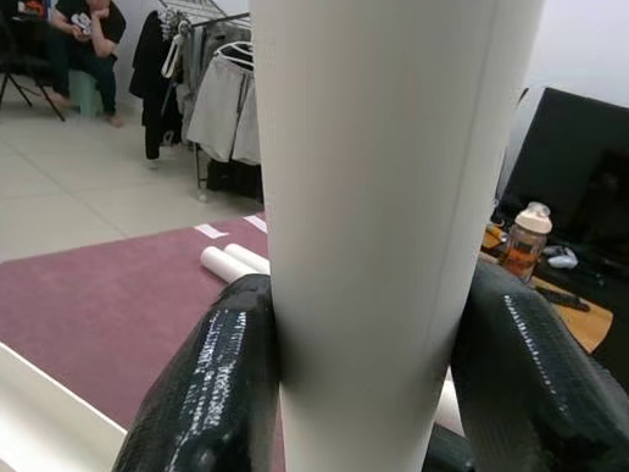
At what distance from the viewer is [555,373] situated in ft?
0.198

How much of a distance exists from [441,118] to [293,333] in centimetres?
4.2

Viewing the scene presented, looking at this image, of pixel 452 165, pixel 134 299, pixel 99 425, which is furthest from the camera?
pixel 134 299

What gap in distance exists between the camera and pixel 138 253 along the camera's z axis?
0.652 metres

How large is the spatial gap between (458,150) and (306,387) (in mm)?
49

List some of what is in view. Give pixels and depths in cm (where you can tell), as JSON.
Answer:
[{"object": "leg", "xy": [389, 196], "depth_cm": 6.4}, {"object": "seated person", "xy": [89, 12]}]

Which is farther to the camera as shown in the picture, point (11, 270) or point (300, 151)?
point (11, 270)

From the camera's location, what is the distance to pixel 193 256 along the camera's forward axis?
667 mm

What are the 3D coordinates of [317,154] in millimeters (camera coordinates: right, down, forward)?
(0, -11, 65)

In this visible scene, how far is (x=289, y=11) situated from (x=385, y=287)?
0.038 meters

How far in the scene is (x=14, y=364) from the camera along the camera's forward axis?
378 mm

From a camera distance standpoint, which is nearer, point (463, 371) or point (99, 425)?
point (463, 371)

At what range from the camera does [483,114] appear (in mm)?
62

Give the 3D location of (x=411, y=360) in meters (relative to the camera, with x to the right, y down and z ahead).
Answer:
(0.015, 0.020, 0.078)

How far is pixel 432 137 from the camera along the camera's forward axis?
2.40 inches

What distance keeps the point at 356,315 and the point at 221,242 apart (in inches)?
26.06

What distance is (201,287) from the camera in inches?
23.78

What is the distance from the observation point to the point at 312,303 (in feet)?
0.246
